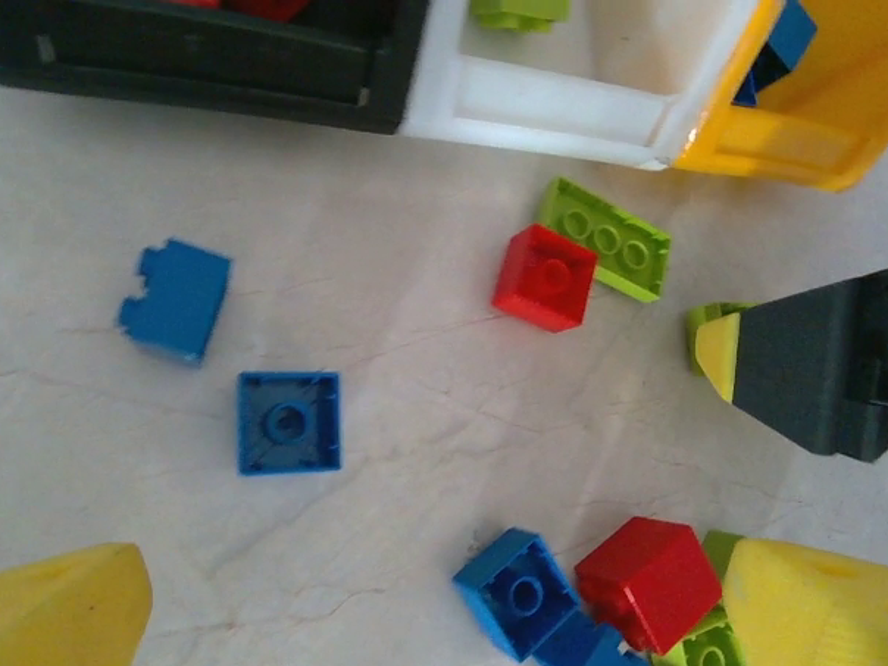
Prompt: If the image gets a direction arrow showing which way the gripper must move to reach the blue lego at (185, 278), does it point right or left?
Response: left

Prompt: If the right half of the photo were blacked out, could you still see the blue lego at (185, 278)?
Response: yes

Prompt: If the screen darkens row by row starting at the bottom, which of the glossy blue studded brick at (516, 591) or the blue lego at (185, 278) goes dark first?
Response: the glossy blue studded brick

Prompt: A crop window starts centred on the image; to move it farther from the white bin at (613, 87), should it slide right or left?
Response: left

